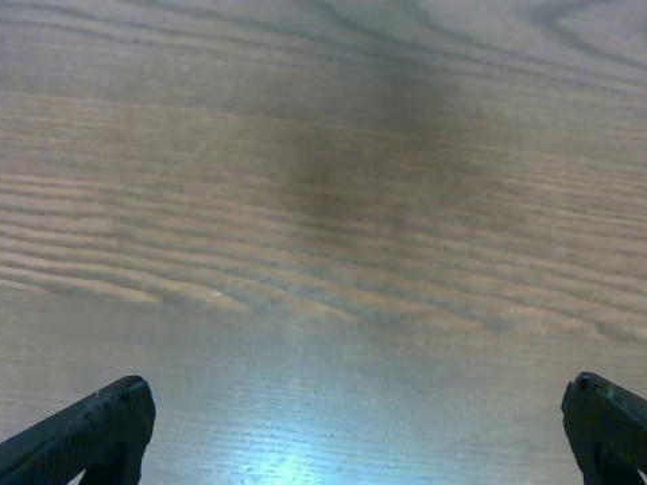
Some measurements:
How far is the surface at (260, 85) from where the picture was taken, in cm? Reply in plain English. From where the picture was taken, the surface at (260, 85) is about 33.4 cm away.
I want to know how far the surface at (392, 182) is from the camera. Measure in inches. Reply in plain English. The surface at (392, 182) lies at roughly 12.4 in from the camera.
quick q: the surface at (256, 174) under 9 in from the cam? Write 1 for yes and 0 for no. 0
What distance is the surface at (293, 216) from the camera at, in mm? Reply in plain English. In camera coordinates, the surface at (293, 216) has a depth of 314 mm.
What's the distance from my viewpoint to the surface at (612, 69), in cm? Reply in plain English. The surface at (612, 69) appears at a camera distance of 32.5 cm.
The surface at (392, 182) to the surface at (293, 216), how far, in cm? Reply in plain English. From the surface at (392, 182) to the surface at (293, 216) it is 7.6 cm.
